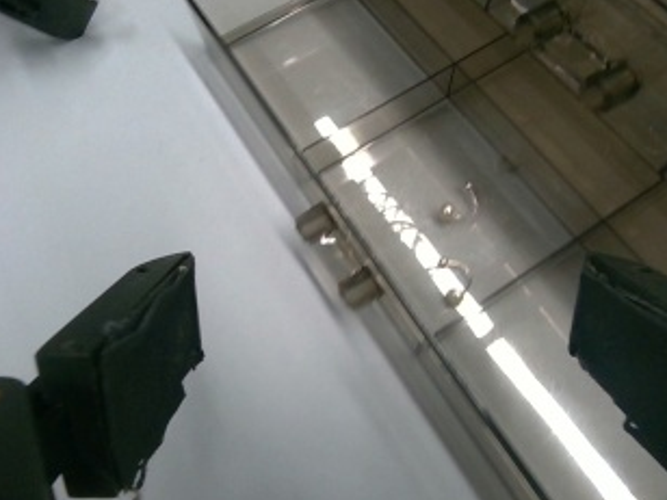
the spot at column 505, row 211 depth estimate: 16 centimetres.
far object the spot at column 386, row 418 vs the spot at column 232, row 193: The spot at column 232, row 193.
range delta the spot at column 150, row 247 minus the spot at column 527, row 481: 6 centimetres.
the spot at column 258, row 284 distance from viewpoint: 16 centimetres.
lens-to-spot at column 568, row 312 distance: 15 centimetres.
dist the spot at column 568, row 312 to the spot at column 505, row 211: 4 centimetres.
straight-line distance the spot at column 232, row 193 to the spot at column 386, row 418: 9 centimetres.
